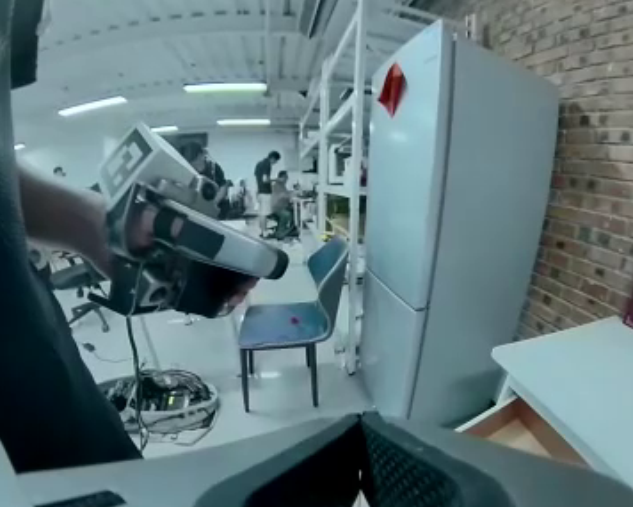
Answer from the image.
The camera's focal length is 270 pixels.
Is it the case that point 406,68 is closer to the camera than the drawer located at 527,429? Nope
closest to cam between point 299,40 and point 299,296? Point 299,296
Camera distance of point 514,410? 0.47 m
